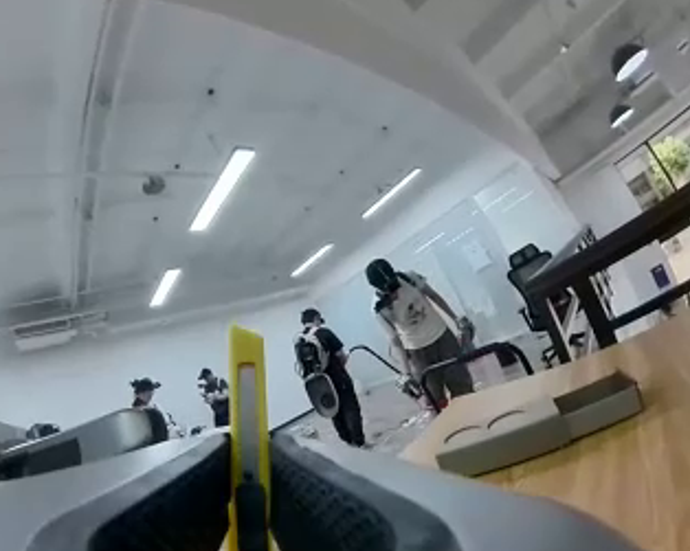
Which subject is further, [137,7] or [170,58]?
[170,58]

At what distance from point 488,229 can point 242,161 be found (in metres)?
4.210

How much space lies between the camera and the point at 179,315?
529.7 centimetres

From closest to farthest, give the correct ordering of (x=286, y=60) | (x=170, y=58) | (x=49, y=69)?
(x=49, y=69) → (x=170, y=58) → (x=286, y=60)

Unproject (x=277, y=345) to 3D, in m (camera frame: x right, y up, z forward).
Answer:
(-1.272, -1.387, 6.319)

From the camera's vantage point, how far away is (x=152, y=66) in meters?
2.090

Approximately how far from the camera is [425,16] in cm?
314.2

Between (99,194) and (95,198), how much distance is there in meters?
0.230

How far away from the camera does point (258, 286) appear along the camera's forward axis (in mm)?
6575

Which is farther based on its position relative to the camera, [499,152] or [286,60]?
[499,152]

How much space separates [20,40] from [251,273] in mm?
5672

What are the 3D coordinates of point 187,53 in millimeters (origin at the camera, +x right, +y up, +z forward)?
(-1183, 1847, 2189)

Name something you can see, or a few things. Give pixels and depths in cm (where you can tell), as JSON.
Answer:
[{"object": "grey box", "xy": [541, 420], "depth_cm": 55.9}, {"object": "yellow utility knife", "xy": [245, 466]}]

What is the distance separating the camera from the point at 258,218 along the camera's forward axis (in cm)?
527.0

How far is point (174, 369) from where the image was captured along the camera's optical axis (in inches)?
196.47

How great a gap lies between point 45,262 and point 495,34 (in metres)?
6.396

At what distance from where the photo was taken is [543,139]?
6.675 m

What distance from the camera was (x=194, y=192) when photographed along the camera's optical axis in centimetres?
382.8
